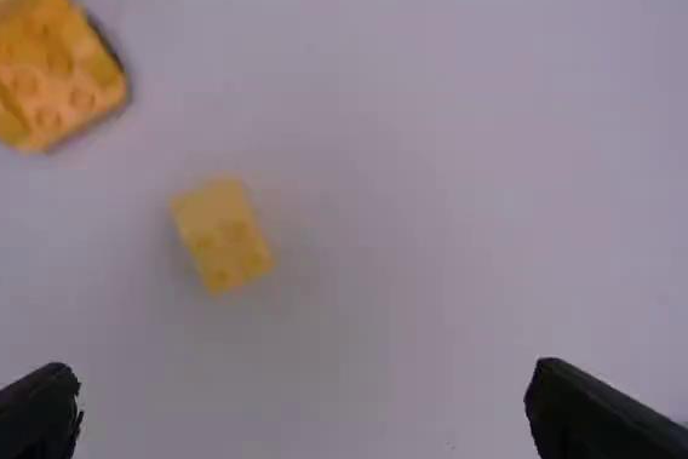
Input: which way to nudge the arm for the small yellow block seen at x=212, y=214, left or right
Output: left
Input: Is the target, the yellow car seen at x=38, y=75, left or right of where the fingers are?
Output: left
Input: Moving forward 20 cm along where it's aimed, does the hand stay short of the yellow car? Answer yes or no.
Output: no
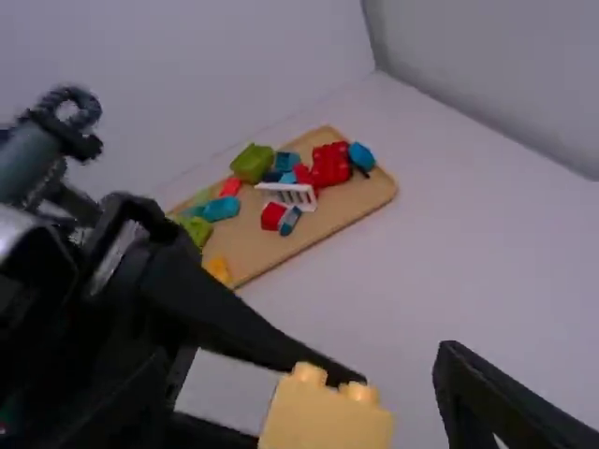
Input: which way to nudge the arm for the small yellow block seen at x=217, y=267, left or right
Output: left
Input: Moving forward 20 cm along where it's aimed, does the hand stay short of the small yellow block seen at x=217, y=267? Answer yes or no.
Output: yes
